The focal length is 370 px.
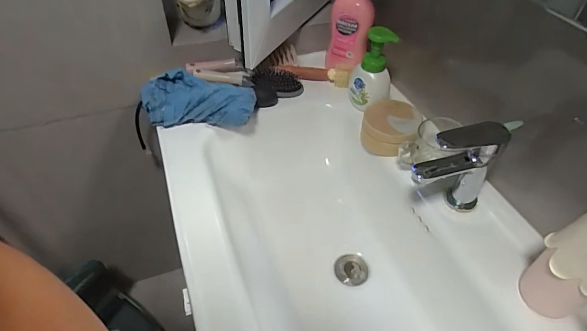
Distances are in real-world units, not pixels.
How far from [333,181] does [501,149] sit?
319mm

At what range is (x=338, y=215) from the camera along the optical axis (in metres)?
0.71

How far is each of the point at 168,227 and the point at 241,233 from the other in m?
0.52

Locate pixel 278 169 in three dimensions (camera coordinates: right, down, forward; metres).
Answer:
(-0.031, 0.008, 0.742)

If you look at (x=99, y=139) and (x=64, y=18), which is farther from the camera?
(x=99, y=139)

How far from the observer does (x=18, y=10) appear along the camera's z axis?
0.66m

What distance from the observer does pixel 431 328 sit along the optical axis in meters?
0.58

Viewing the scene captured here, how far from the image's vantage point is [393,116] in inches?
26.54

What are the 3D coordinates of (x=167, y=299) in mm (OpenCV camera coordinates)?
(-437, 464, 1267)

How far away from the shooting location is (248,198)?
2.330 feet

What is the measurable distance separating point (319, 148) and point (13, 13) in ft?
2.02

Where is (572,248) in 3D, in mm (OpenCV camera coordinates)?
(307, 91, 409)

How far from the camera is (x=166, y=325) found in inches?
47.44

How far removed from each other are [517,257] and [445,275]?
105 mm

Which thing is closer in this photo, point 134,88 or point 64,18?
point 64,18

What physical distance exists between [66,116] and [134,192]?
0.28 meters

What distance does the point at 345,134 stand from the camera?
2.502 ft

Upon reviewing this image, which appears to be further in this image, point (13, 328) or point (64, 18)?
point (64, 18)

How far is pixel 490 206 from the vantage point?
58.4cm

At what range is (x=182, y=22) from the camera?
31.54 inches

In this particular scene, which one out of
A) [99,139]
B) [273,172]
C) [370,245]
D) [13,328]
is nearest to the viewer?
[13,328]

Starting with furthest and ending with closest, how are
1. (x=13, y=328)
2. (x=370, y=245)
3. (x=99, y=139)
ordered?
(x=99, y=139) > (x=370, y=245) > (x=13, y=328)

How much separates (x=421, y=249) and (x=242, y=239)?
0.31 metres
